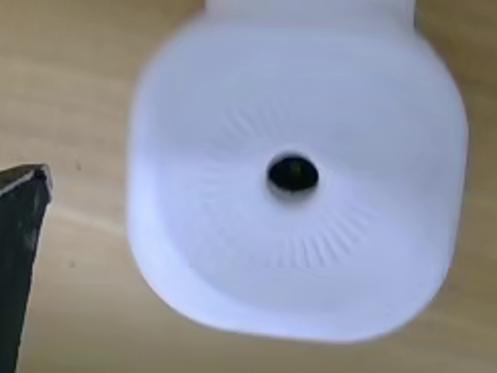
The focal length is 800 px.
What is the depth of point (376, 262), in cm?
12.0
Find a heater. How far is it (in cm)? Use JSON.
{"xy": [295, 205], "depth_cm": 12.0}
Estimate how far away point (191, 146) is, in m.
0.12
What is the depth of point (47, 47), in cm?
16.6
